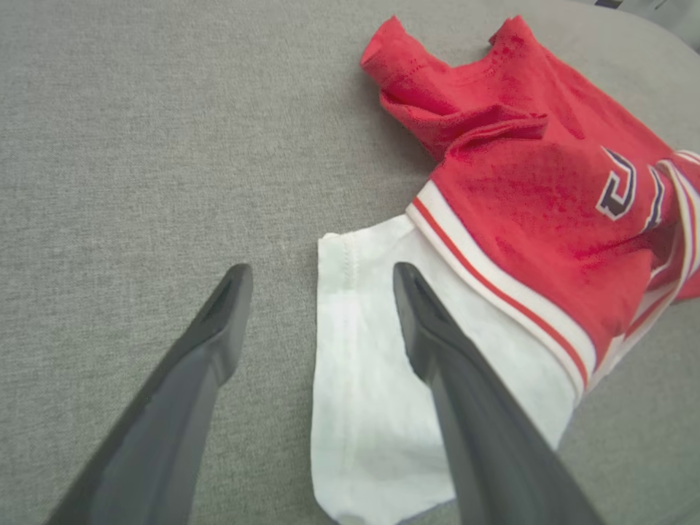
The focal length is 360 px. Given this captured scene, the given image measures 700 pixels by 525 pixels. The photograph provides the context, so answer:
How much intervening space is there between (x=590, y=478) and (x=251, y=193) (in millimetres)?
209

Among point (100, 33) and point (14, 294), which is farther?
point (100, 33)

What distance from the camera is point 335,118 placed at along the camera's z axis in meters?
0.210

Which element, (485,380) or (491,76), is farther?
(491,76)

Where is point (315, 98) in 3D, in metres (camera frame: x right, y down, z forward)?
(-0.021, -0.101, 0.213)

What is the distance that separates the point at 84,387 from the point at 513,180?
8.11 inches

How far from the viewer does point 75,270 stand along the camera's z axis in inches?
5.28

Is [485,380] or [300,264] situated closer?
[485,380]

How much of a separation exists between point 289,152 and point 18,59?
16.3 centimetres

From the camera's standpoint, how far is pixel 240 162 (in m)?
0.178

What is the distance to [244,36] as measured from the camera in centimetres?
22.5

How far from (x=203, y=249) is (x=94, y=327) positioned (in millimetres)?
53

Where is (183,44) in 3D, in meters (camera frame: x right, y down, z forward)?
(-0.104, -0.138, 0.207)

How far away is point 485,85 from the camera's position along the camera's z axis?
0.240 metres

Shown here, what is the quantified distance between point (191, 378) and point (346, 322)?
94 millimetres

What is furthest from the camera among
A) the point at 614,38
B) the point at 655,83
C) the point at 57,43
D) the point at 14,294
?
the point at 614,38

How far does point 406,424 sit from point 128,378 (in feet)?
0.356

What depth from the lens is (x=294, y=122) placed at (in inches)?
7.87

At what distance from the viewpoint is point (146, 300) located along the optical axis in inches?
5.47

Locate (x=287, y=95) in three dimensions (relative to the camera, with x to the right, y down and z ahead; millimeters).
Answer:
(-38, -101, 208)

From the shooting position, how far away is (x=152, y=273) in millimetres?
143

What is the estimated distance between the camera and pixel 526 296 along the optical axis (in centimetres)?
16.1

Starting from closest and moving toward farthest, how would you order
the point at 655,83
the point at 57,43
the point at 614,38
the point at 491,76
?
the point at 57,43 → the point at 491,76 → the point at 655,83 → the point at 614,38
